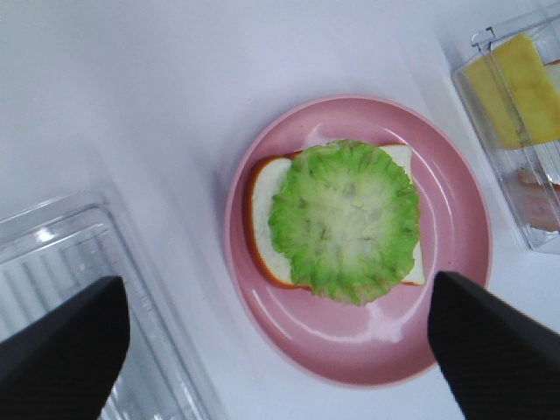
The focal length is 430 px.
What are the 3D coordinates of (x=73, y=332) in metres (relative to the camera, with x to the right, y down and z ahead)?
(-0.042, 0.029, 0.090)

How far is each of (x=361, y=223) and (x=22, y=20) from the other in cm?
26.7

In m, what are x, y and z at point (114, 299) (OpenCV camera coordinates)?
(-0.041, 0.027, 0.110)

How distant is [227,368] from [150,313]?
6.5 cm

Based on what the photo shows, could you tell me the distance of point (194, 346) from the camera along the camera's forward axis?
29.6 centimetres

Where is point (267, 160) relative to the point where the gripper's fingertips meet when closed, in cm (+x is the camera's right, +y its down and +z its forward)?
(-0.8, -5.3, 18.1)

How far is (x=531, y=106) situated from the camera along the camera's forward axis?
0.324 metres

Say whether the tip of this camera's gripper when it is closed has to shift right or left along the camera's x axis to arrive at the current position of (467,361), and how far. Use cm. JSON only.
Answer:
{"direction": "right", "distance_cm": 4.4}

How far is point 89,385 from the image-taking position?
9.8 cm

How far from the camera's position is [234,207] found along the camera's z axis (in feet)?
0.966

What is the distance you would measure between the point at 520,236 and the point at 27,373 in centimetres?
40.6

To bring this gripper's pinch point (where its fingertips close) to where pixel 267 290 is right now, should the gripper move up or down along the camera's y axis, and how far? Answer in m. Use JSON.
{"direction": "down", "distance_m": 0.040}

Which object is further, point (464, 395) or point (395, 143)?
point (395, 143)

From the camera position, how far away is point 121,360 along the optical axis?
11.4 cm

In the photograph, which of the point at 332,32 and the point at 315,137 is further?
the point at 332,32

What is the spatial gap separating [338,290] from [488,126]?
7.90 inches

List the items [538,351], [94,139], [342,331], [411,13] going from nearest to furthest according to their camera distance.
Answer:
[538,351], [94,139], [342,331], [411,13]

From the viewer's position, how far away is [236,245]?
29.6 centimetres

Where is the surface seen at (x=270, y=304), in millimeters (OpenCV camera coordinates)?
(-5, 81, 307)

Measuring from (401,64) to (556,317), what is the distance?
264 millimetres

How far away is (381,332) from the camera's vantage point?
12.99 inches

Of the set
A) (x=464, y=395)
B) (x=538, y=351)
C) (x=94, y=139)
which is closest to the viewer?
(x=538, y=351)

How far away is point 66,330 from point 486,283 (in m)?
0.319

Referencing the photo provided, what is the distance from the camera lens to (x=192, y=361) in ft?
0.964

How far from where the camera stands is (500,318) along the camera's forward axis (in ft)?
0.300

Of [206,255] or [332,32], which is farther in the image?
[332,32]

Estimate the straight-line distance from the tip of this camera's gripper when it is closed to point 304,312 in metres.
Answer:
0.204
